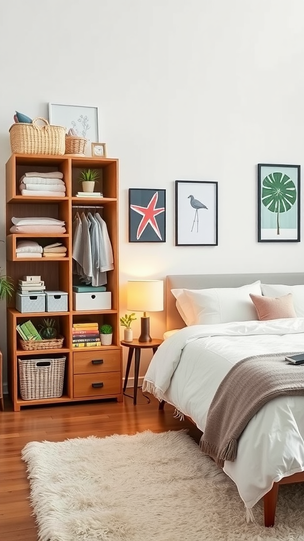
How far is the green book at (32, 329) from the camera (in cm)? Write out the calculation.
Opposite edges: (27, 320), (39, 340)
Actual span ≈ 17.3 cm
Span in pixels = sqrt((39 - 27)^2 + (340 - 320)^2) = 23 px
Focal length ≈ 570 px
Depth = focal length * actual span / span in pixels = 570 * 17.3 / 23 = 428.7 cm
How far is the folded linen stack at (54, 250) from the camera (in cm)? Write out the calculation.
Opposite edges: (42, 249), (67, 250)
Actual span ≈ 18.4 cm
Span in pixels = sqrt((67 - 42)^2 + (250 - 249)^2) = 25 px
Depth = focal length * actual span / span in pixels = 570 * 18.4 / 25 = 419.5 cm
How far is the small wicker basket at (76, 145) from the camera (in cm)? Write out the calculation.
Opposite edges: (65, 145), (87, 145)
Actual span ≈ 16.8 cm
Span in pixels = 87 - 65 = 22 px
Depth = focal length * actual span / span in pixels = 570 * 16.8 / 22 = 435.3 cm
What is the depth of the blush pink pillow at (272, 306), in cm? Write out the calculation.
Opposite edges: (254, 306), (293, 306)
Actual span ≈ 30.0 cm
Span in pixels = 293 - 254 = 39 px
Depth = focal length * actual span / span in pixels = 570 * 30.0 / 39 = 438.5 cm
